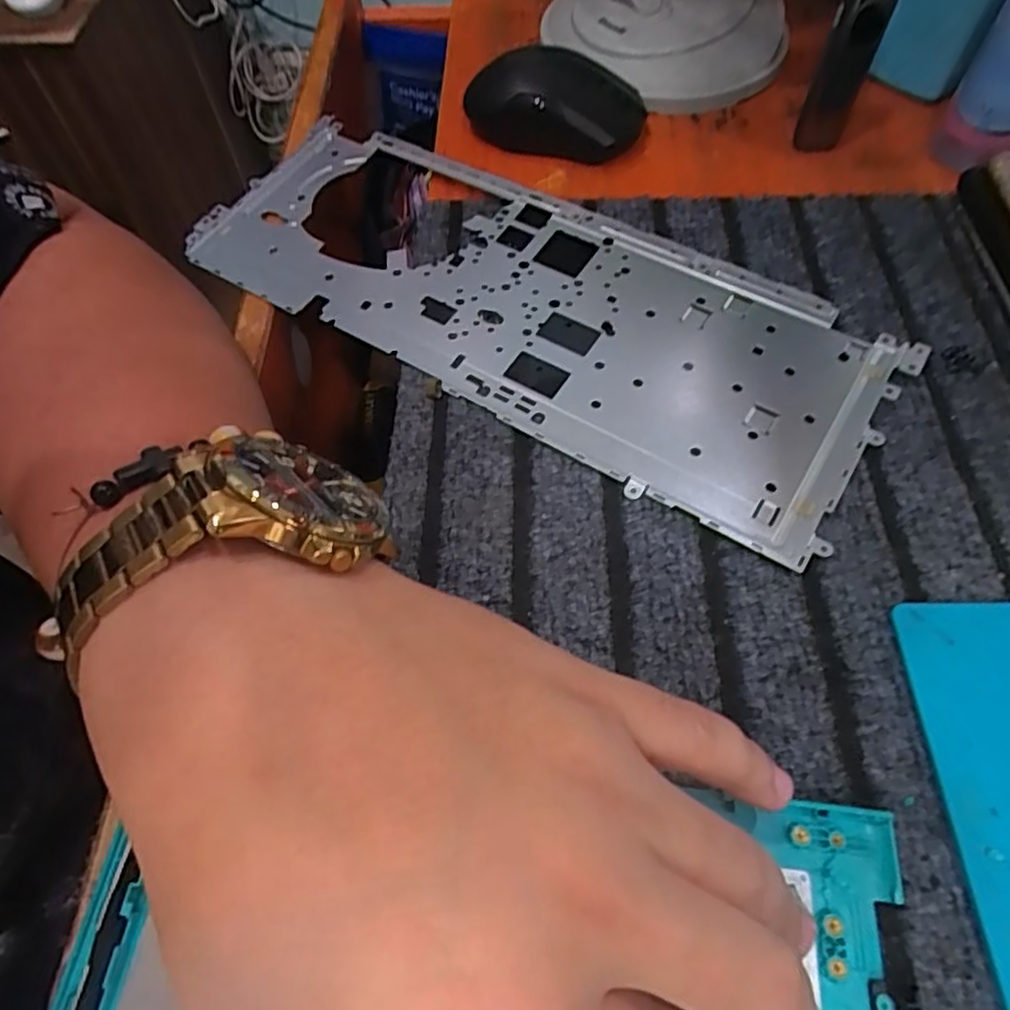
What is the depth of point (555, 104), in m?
0.35
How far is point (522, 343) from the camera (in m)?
0.31
